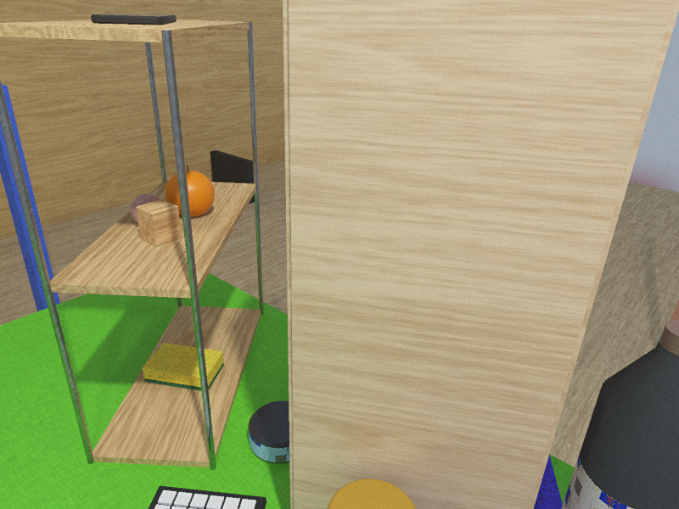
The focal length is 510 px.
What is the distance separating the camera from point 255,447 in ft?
2.15

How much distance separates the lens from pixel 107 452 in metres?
0.65

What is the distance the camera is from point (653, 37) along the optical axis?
0.949 feet

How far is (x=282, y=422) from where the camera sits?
0.67 m

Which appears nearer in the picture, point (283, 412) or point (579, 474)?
point (579, 474)

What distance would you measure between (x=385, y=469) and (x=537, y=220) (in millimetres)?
275

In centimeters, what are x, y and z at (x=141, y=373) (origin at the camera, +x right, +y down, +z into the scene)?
(-31.0, 18.7, 79.1)

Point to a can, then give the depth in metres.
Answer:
[271, 432], 0.657 metres

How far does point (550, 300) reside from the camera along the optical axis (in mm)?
370

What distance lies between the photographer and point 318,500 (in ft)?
1.68

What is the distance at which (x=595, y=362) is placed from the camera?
206.9 cm

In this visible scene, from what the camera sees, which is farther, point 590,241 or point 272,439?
point 272,439

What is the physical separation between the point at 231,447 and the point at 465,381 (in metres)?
0.39

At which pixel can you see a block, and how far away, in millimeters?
(159, 222), 618 millimeters

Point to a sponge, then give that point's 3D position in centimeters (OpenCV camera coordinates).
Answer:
[182, 366], at (-23.9, 17.0, 76.5)

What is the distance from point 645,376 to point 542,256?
154 mm

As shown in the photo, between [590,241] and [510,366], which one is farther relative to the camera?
[510,366]

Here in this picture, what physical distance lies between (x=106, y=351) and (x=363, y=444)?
22.39 inches

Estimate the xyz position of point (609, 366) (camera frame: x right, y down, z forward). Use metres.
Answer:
(1.098, 0.454, 2.052)

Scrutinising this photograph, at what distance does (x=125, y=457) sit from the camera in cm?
64.4

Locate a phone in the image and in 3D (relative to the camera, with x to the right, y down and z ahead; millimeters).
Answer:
[133, 19], at (-208, -238, 510)
